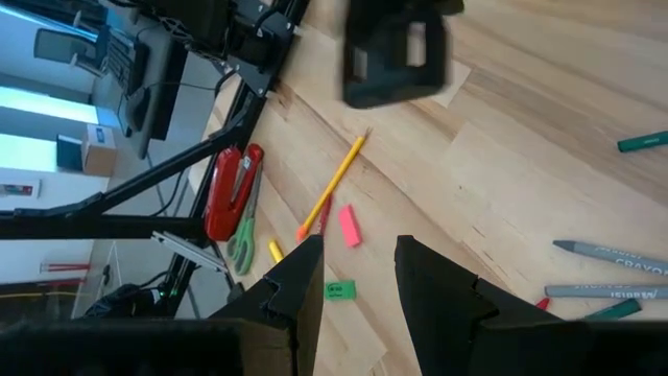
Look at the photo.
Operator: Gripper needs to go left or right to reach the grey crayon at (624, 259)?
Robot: right
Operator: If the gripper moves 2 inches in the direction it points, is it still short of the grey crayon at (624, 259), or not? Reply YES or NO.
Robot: YES
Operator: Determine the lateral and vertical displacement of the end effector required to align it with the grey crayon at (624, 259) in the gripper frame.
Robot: right: 7.3 inches and down: 2.6 inches
